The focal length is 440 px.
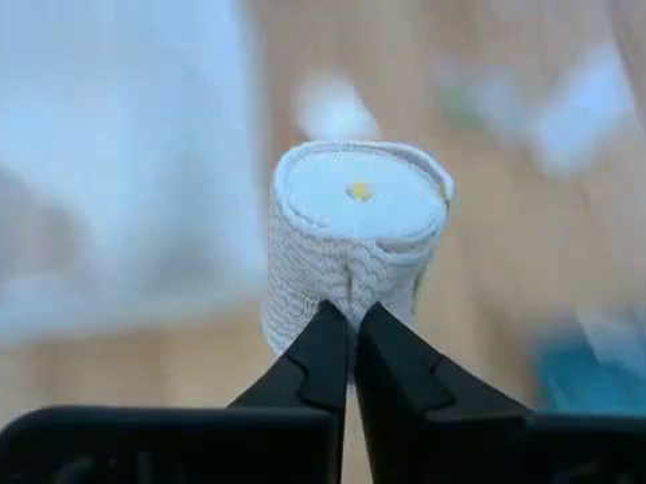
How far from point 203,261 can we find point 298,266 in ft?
0.84

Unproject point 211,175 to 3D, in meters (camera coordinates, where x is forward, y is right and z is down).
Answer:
(0.378, -0.098, -0.059)

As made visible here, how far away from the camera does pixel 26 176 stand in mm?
397

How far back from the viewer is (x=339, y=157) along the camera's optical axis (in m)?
0.13

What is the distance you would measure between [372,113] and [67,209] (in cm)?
28.7

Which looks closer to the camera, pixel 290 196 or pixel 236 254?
pixel 290 196

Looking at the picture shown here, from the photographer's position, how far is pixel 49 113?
1.351ft

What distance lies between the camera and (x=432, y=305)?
328mm

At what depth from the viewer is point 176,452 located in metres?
0.04

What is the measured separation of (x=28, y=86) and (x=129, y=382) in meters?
0.32

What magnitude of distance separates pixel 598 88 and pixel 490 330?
0.21 m

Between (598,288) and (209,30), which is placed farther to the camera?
(209,30)

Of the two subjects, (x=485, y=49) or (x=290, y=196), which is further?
(x=485, y=49)

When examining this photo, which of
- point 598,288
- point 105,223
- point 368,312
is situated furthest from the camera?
point 105,223

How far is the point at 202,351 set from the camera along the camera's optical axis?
342 mm

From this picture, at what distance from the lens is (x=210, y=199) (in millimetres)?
371

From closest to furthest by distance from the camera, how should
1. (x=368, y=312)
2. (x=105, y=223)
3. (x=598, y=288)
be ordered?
(x=368, y=312) → (x=598, y=288) → (x=105, y=223)

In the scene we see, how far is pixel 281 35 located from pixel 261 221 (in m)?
0.18

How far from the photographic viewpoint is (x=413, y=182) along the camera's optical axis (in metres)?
0.13

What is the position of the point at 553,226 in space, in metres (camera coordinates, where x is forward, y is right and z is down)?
(0.331, 0.169, -0.011)

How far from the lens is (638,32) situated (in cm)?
35.8

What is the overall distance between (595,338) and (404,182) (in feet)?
0.79

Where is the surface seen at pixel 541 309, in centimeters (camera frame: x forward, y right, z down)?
(31.8, 15.4, 4.8)
